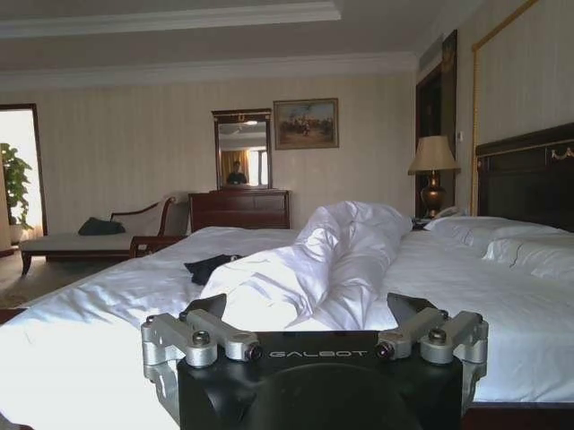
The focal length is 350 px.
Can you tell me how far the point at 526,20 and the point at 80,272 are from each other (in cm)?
445.2

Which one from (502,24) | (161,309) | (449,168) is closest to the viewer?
(161,309)

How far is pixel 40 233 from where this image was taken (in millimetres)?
5294

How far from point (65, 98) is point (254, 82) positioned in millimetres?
2405

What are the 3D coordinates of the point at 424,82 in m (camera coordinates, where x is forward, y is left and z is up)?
(3.864, -1.496, 1.524)

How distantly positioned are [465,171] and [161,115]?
3486 mm

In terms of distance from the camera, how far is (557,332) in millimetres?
836

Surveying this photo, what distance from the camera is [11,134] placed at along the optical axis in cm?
471.4

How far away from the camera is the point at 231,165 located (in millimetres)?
4357

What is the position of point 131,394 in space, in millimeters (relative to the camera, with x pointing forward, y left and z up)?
(837, 375, -414)

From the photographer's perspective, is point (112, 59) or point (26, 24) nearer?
point (26, 24)

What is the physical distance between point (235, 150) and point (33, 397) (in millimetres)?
3710

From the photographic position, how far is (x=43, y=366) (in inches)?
33.71

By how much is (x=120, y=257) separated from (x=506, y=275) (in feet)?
12.724

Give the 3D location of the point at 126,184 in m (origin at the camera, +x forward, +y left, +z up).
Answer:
(4.475, 2.068, 0.471)

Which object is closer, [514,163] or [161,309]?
[161,309]

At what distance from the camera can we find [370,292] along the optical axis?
3.184 ft

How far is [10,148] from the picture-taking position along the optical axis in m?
4.779

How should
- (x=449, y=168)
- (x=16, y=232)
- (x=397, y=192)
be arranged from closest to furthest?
(x=449, y=168) → (x=397, y=192) → (x=16, y=232)

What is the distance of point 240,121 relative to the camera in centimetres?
429.3

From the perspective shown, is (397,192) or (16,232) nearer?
(397,192)

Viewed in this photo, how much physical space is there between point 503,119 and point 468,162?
1.793ft

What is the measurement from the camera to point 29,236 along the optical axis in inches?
211.61
